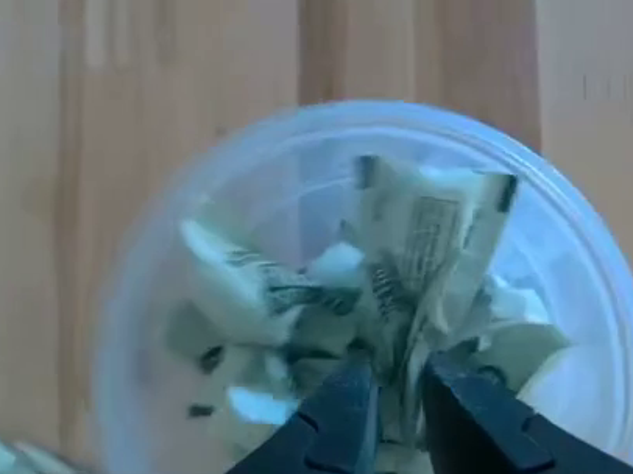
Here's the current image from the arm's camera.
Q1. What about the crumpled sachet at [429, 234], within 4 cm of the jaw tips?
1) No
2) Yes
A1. 2

